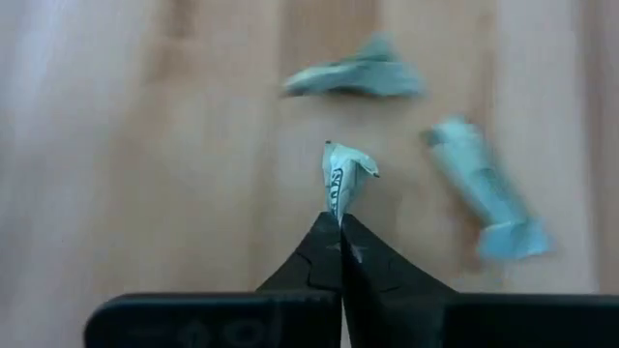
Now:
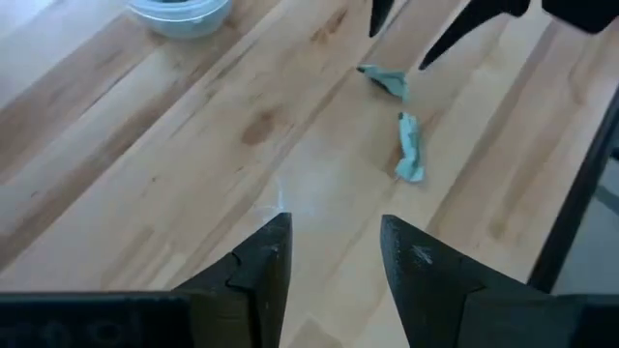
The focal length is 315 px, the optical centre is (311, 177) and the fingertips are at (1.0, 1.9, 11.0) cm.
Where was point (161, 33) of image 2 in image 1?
out of view
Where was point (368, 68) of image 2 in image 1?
[312, 80]
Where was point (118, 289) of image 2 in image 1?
out of view
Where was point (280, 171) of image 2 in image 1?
out of view
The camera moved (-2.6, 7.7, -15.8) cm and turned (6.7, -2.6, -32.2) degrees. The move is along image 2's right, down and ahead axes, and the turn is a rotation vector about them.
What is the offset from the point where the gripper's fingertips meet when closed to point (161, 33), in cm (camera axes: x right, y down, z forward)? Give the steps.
In image 1: out of view, so can't triangulate
Depth ≈ 25.3 cm
Right of the camera ≈ -12.3 cm
Down from the camera ≈ -11.8 cm
From the fingertips = (right, down, depth) − fingertips = (-12.3, -11.8, 25.3) − (1.0, 1.9, 11.0) = (-13.3, -13.7, 14.3) cm
Between the fingers? no
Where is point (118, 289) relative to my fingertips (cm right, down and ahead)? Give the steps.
In image 1: out of view, so can't triangulate
Depth ≈ 21.2 cm
Right of the camera ≈ -13.2 cm
Down from the camera ≈ 7.7 cm
From the fingertips = (right, down, depth) − fingertips = (-13.2, 7.7, 21.2) − (1.0, 1.9, 11.0) = (-14.2, 5.8, 10.2) cm
Between the fingers? no
